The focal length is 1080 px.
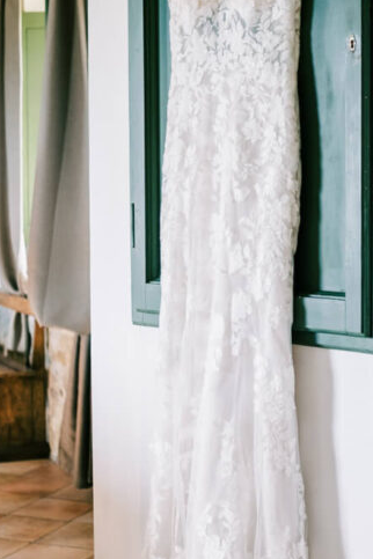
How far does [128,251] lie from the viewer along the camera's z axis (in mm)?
3058

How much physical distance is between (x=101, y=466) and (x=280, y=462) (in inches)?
38.2

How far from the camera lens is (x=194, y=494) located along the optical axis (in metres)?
2.52

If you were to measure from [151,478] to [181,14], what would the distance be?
1.21 meters

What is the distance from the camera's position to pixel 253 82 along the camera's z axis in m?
2.47

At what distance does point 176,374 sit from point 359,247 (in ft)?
2.04

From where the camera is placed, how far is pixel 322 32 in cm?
241

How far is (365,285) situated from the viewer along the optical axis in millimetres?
2324

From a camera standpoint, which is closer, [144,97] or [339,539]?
[339,539]

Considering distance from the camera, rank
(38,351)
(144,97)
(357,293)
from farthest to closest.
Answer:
(38,351) > (144,97) > (357,293)

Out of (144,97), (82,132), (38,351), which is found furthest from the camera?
(38,351)

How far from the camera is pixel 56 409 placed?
19.3ft

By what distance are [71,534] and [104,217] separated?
77.4 inches

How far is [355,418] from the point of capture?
2.39 meters

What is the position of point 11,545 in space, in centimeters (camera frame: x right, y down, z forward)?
(-73, 112, 452)

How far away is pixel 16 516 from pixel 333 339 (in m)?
2.91

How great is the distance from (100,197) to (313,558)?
4.14ft

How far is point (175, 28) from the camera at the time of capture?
271cm

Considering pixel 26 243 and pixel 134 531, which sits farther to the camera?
pixel 26 243

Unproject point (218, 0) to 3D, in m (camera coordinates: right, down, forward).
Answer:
(0.08, -0.67, 2.60)

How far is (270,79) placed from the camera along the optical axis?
7.99 ft

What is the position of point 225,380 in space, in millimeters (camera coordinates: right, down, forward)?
(90, 235, 2496)

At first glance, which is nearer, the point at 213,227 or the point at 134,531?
the point at 213,227
